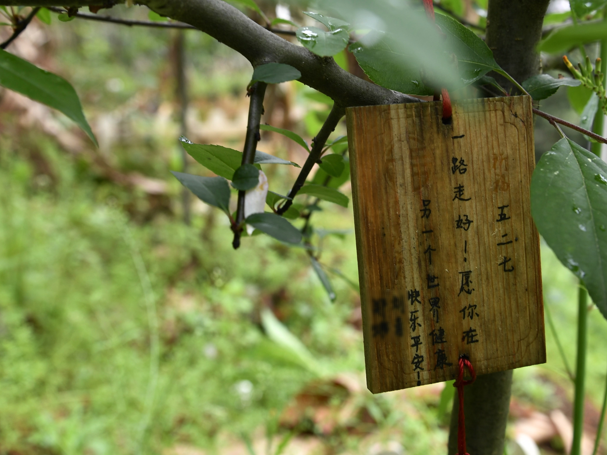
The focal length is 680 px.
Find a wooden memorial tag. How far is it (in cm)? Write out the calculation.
Pixel: (446, 240)
Edges: (437, 103), (450, 377)
Span in pixels = √((450 - 437)² + (377 - 103)²) = 274 px
Physical span ≈ 12.4 cm
Distance = focal length × physical span / span in pixels = 680 × 12.4 / 274 = 30.8 cm
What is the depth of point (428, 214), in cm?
30.5
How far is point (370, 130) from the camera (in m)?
0.292
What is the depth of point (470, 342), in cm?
31.6
